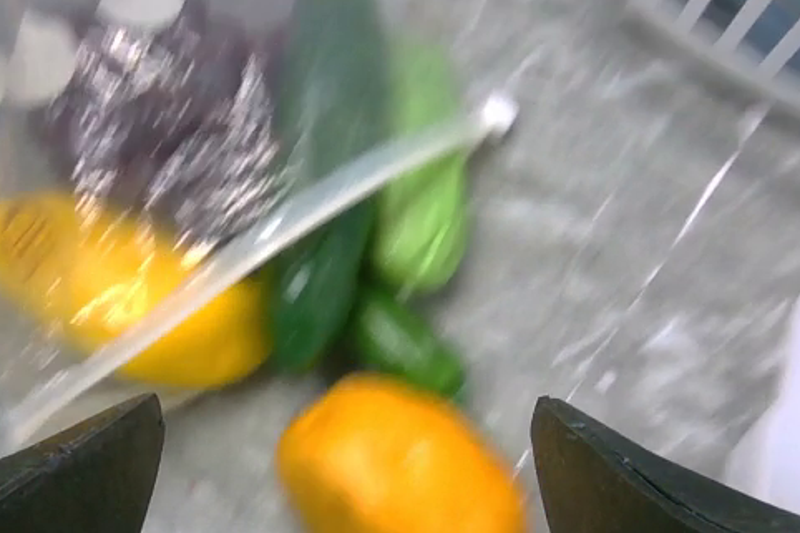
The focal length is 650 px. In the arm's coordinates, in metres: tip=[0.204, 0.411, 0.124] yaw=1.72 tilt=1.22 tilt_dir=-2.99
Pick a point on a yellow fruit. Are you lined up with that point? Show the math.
Yellow fruit: at (392, 482)
Going straight down, the gripper lands at: (356, 458)
Offset right in the picture ≈ 0.012 m
Offset up in the picture ≈ -0.007 m
Picture right, in the arm's axes = (cos(yaw), sin(yaw)) = (cos(1.72), sin(1.72)) = (-0.149, 0.989)
Picture up, in the arm's axes = (-sin(yaw), cos(yaw)) = (-0.989, -0.149)
Move = offset right · picture right + offset up · picture up = 0.012 · (-0.149, 0.989) + (-0.007) · (-0.989, -0.149) = (0.005, 0.013) m
Goal = tip + move = (0.204, 0.411) + (0.005, 0.013) = (0.209, 0.424) m
Distance to move = √(0.005² + 0.013²) = 0.014 m
Lined up (within 0.02 m)? 0.014 < 0.02, so yes
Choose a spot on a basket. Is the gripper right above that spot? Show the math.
Basket: at (779, 14)
Going straight down, the gripper lands at: (356, 458)
Offset right in the picture ≈ 0.180 m
Offset up in the picture ≈ 0.191 m
Picture right, in the arm's axes = (cos(yaw), sin(yaw)) = (cos(1.72), sin(1.72)) = (-0.149, 0.989)
Picture up, in the arm's axes = (-sin(yaw), cos(yaw)) = (-0.989, -0.149)
Move = offset right · picture right + offset up · picture up = 0.180 · (-0.149, 0.989) + 0.191 · (-0.989, -0.149) = (-0.216, 0.150) m
Goal = tip + move = (0.204, 0.411) + (-0.216, 0.150) = (-0.012, 0.561) m
Distance to move = √((-0.216)² + 0.150²) = 0.263 m
Lined up (within 0.02 m)? 0.263 ≥ 0.02, so no
